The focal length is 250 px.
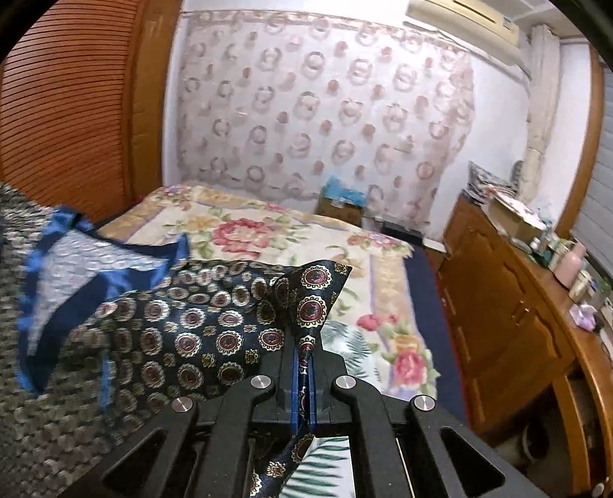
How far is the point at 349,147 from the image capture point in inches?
65.74

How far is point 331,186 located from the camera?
1771 mm

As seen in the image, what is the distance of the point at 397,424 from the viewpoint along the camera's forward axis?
0.197 feet

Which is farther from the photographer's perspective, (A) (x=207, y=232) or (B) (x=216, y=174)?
(B) (x=216, y=174)

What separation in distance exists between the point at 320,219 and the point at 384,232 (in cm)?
71.8

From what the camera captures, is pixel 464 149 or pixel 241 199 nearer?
pixel 241 199

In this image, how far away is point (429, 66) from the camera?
4.116 ft

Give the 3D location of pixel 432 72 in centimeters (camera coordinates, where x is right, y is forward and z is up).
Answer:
(85.8, 126.9, 123.0)

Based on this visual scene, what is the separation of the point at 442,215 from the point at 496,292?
87.2 centimetres

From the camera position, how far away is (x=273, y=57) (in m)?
1.402

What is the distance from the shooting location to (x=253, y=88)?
5.009 ft

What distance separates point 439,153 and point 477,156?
345mm

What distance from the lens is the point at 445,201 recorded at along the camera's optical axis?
1.721 meters

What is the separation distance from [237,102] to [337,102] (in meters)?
0.707

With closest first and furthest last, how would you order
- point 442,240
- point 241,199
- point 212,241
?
point 212,241 < point 241,199 < point 442,240

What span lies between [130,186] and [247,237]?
2.359 feet

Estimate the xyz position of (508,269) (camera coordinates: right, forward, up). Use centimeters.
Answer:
(103.8, 100.0, -8.0)

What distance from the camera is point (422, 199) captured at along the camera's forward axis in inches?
67.67

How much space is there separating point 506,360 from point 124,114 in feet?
6.833

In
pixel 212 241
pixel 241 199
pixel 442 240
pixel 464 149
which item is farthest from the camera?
pixel 442 240

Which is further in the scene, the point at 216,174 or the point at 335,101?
the point at 216,174

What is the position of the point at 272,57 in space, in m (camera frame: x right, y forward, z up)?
(-0.226, 1.400, 1.351)

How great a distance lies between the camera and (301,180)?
1.832 m
